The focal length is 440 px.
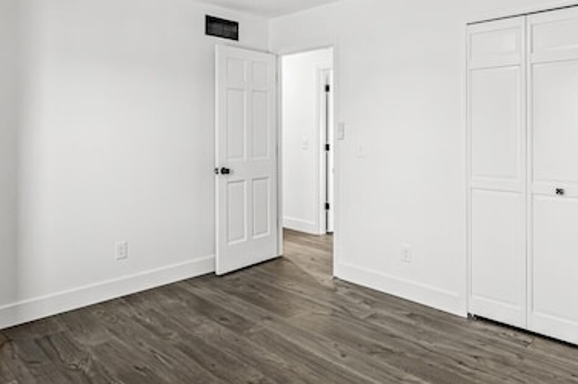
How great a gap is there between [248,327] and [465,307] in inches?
63.1

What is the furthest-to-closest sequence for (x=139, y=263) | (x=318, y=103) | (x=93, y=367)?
(x=318, y=103) > (x=139, y=263) > (x=93, y=367)

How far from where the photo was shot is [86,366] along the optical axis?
105 inches

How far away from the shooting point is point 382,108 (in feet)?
12.3

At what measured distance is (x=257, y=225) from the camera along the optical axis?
4568 mm

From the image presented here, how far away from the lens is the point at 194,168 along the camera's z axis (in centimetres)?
411

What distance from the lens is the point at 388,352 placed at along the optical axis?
2896mm

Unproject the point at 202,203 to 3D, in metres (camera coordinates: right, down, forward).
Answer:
(-0.83, 0.09, 4.21)

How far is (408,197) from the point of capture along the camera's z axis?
367cm

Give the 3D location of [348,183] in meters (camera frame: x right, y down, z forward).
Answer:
(0.54, -0.10, 4.10)

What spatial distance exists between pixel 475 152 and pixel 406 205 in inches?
27.9

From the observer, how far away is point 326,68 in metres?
5.48

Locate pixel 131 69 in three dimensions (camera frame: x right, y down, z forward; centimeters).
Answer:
(-132, -103, 355)

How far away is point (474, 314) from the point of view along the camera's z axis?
11.2 ft

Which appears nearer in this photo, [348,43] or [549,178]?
[549,178]

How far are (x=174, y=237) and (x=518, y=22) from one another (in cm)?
323

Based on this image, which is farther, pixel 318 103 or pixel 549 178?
pixel 318 103

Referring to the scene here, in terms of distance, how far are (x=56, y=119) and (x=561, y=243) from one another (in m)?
3.62

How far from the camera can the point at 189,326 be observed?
10.5 feet

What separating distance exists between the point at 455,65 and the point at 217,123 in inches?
83.5

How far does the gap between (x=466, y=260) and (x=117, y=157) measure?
2835mm

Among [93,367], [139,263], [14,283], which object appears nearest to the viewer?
[93,367]

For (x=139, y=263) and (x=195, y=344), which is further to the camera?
(x=139, y=263)
